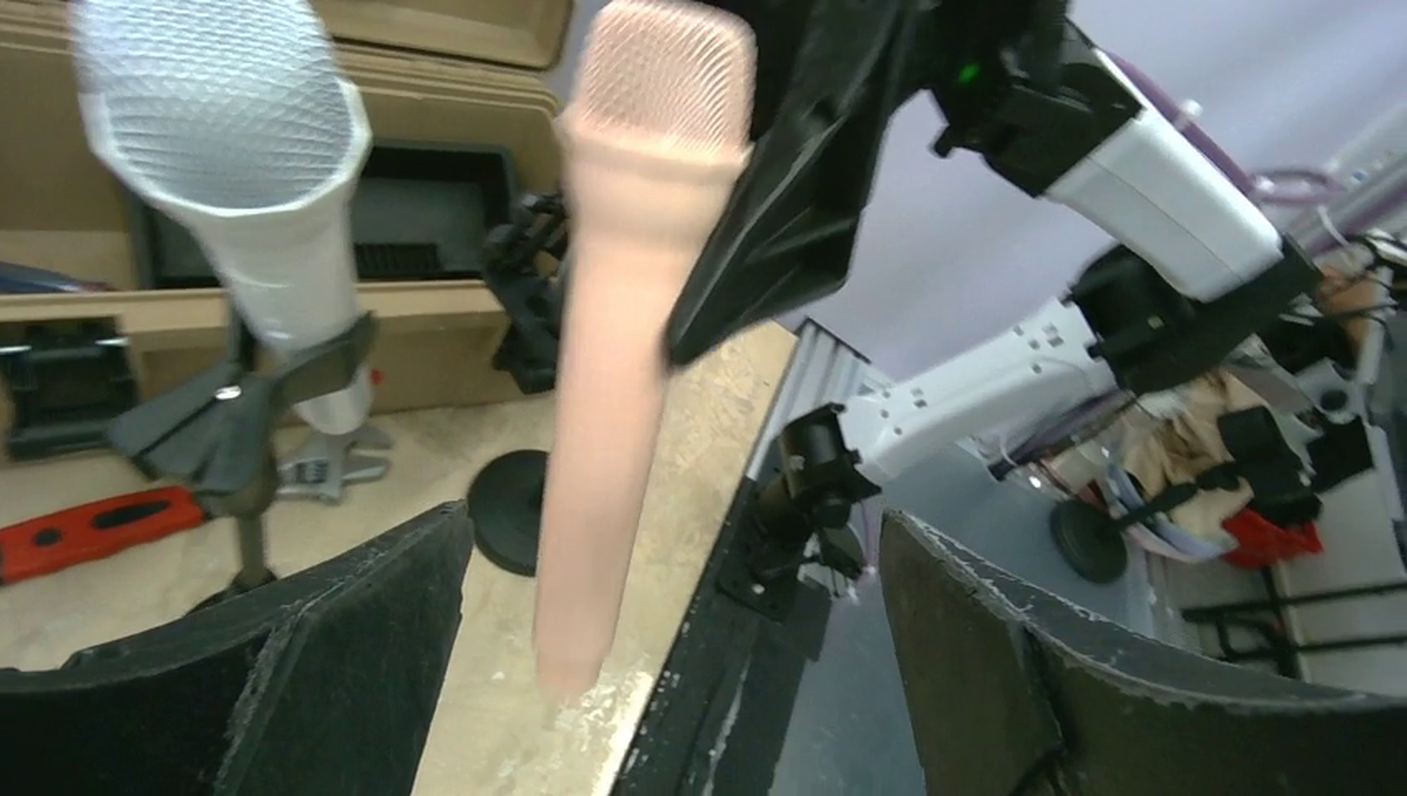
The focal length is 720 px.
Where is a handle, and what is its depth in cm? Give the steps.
Location: (70, 538)
Edges: (90, 502), (106, 556)
Apparent span = sqrt((106 - 90)**2 + (556 - 502)**2) = 56 px
Actual span ~ 3.5 cm
Depth = focal length * actual span / apparent span = 720 * 3.5 / 56 = 45.0 cm
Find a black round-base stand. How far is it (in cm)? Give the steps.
Location: (505, 490)
Edges: (498, 567), (510, 453)
Apparent span = sqrt((510 - 498)**2 + (567 - 453)**2) = 115 px
Actual span ~ 9.6 cm
Depth = focal length * actual span / apparent span = 720 * 9.6 / 115 = 60.1 cm
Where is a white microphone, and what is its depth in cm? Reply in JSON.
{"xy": [226, 125], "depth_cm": 13.1}
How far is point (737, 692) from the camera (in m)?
0.574
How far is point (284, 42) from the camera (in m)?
0.132
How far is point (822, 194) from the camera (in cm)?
21.6
